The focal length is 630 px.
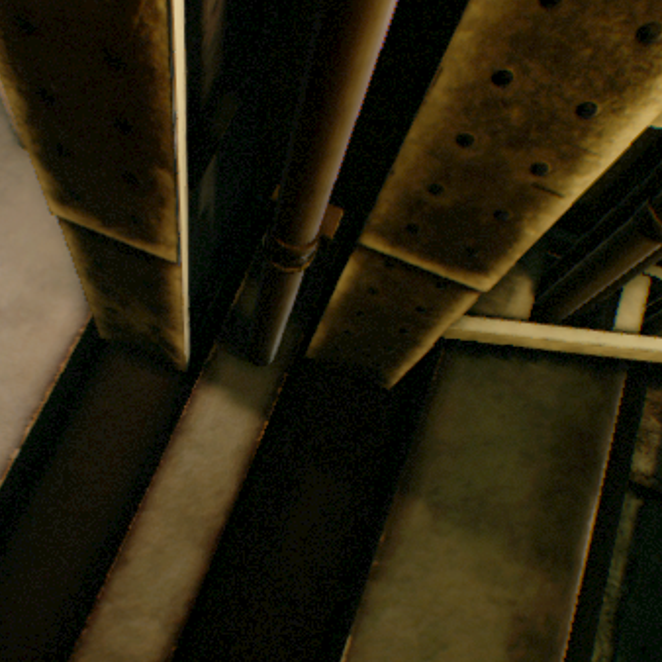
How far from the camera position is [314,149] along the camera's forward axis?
223cm

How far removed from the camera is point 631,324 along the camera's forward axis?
422 centimetres

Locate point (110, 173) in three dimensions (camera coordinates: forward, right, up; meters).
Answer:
(2.46, -0.89, 0.62)

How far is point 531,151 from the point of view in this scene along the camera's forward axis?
95.0 inches

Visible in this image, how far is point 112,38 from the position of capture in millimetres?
1867

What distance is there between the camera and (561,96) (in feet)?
7.21

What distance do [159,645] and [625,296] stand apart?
3555mm

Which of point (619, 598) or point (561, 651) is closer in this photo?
point (561, 651)

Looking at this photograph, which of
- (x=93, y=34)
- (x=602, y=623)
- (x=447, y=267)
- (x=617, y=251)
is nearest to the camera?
(x=93, y=34)

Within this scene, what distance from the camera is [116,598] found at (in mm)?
3350

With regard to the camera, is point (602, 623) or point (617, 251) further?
point (602, 623)

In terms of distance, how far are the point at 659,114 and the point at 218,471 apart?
277 cm

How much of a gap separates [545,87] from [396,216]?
0.87 metres

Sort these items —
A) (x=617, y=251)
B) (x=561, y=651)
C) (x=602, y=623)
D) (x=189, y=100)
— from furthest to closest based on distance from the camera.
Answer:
1. (x=602, y=623)
2. (x=561, y=651)
3. (x=617, y=251)
4. (x=189, y=100)

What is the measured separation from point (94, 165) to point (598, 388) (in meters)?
3.63

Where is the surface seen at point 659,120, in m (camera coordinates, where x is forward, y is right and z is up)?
(2.38, 1.07, 0.68)

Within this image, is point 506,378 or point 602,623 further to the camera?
point 602,623

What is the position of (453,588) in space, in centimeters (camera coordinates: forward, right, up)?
(381, 72, -158)

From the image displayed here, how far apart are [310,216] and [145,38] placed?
3.14 ft

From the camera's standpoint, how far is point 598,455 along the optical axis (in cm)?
444

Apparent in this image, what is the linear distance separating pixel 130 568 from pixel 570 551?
9.03 ft

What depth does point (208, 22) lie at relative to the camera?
256 centimetres

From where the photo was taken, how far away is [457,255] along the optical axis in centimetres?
303
